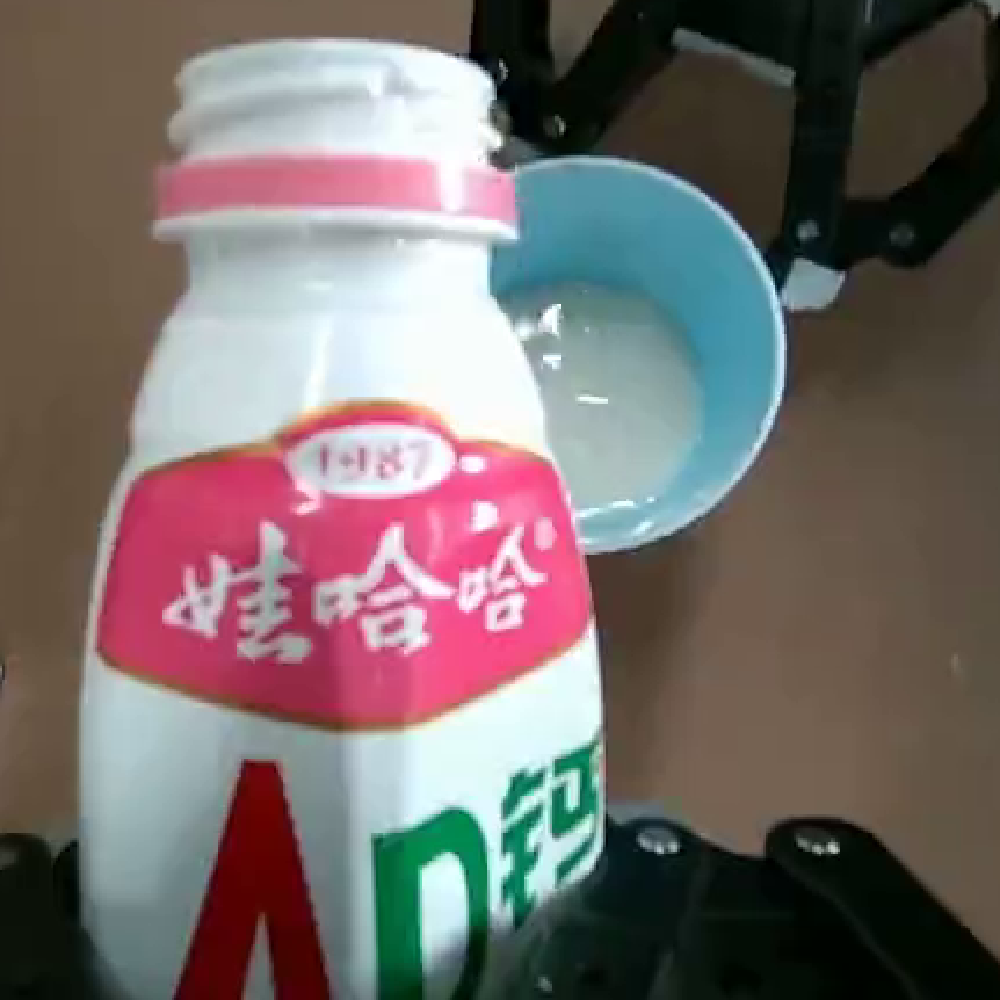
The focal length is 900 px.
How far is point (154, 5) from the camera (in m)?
0.28
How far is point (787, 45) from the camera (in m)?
0.19
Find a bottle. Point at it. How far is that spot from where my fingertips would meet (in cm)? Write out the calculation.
Where the fingertips would meet: pixel (397, 748), depth ≈ 15.6 cm
Bottle: pixel (346, 653), depth ≈ 8.2 cm
Forward = object depth - fingertip depth = 8.2 - 15.6 = -7.4 cm
Right of the fingertips ≈ -0.1 cm
Down from the fingertips ≈ -3.3 cm
Total distance = √(forward² + right² + down²) = √((-7.4)² + (-0.1)² + (-3.3)²) = 8.1 cm
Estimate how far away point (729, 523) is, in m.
0.24
